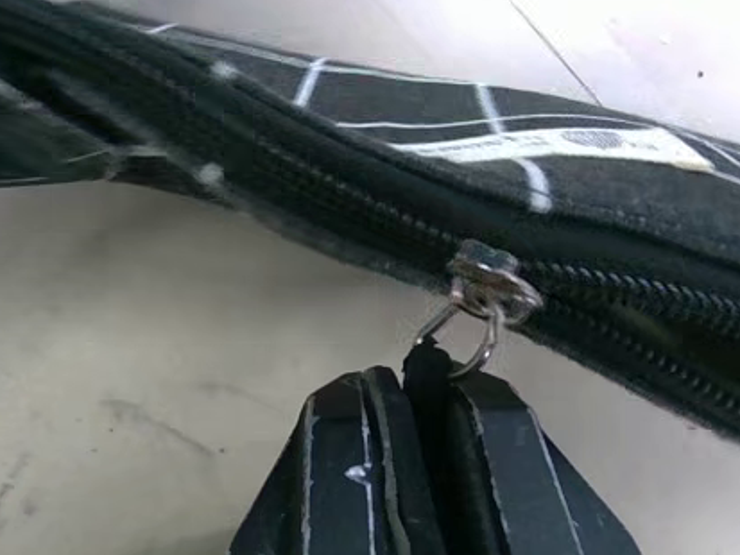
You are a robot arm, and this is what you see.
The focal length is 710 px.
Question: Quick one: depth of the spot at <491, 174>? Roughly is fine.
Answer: The depth is 0.09 meters.

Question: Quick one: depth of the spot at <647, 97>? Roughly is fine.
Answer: The depth is 0.21 meters.

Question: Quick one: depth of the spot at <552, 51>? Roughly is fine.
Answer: The depth is 0.21 meters.

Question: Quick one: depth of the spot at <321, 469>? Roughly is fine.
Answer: The depth is 0.07 meters.

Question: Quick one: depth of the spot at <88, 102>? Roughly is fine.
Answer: The depth is 0.08 meters.

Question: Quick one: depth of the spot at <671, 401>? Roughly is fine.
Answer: The depth is 0.09 meters.

